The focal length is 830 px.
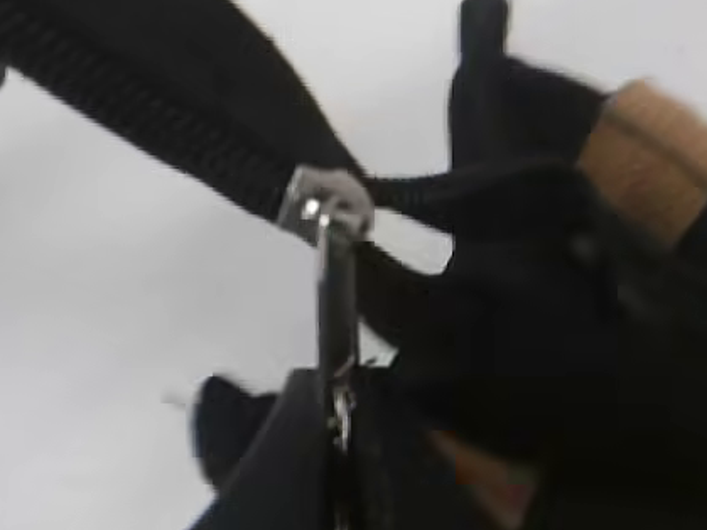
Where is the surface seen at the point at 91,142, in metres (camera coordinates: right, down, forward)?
(-0.110, -0.052, 0.350)

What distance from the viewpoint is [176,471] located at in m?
0.28

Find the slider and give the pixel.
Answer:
(324, 201)

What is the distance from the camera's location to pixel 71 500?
0.949ft

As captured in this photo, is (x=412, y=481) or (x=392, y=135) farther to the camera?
(x=392, y=135)

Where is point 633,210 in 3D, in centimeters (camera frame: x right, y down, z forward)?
(5.8, -1.1, 17.1)

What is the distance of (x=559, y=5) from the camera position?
0.38 metres

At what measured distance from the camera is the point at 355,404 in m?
0.10

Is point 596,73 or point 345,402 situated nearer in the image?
point 345,402

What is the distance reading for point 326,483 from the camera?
8.9 cm

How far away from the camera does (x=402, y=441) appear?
0.10 meters

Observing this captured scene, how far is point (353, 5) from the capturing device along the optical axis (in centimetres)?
36.6

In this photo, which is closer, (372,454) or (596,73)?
(372,454)

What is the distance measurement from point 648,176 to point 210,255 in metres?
0.19

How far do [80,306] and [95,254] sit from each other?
0.072 ft

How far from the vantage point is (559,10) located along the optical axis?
374 millimetres

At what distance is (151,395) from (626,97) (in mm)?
200
